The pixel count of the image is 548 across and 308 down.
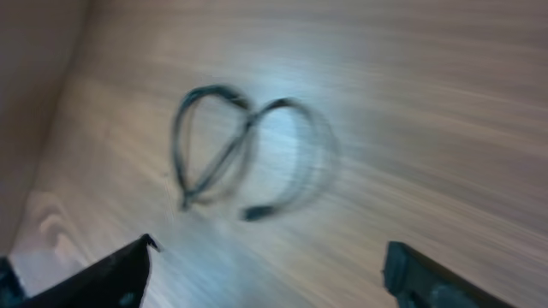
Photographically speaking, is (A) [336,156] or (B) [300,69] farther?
(B) [300,69]

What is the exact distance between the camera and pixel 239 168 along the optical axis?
35.4 cm

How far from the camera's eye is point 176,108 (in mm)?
434

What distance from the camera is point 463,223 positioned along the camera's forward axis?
227 millimetres

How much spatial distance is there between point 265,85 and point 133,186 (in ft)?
0.955

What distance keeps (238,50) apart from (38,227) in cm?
64.2

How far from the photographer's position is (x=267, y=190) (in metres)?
0.328

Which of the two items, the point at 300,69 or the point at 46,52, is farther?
the point at 46,52

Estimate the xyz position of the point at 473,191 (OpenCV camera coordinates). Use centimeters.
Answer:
(16.6, 3.1, 22.6)

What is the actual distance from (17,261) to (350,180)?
0.838 meters

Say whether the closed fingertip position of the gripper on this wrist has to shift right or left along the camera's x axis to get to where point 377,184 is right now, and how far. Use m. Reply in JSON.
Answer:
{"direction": "right", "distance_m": 0.102}

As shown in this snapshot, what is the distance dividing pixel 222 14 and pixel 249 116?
172 mm

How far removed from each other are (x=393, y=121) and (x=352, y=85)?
0.190ft

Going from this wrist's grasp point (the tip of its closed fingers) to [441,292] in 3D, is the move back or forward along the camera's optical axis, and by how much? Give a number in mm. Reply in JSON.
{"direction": "back", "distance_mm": 28}

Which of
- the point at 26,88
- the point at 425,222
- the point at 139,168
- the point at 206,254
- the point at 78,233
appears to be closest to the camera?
the point at 425,222

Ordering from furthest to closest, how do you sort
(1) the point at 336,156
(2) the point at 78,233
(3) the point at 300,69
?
(2) the point at 78,233 → (3) the point at 300,69 → (1) the point at 336,156

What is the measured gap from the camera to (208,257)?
1.188ft

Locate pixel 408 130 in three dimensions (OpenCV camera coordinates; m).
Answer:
(0.128, -0.021, 0.258)

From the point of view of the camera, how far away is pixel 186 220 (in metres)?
0.391

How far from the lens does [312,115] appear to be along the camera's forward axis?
1.020 feet

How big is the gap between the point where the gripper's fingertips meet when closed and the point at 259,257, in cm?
24.4

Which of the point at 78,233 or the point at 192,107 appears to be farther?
the point at 78,233

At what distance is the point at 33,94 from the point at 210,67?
50.8cm

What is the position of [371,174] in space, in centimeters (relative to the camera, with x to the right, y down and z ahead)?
(9.7, 2.1, 27.0)

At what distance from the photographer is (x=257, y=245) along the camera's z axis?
32.6 centimetres

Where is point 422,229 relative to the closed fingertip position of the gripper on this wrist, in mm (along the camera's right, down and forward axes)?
(133, 32, 147)

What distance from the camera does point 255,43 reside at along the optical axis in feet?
1.207
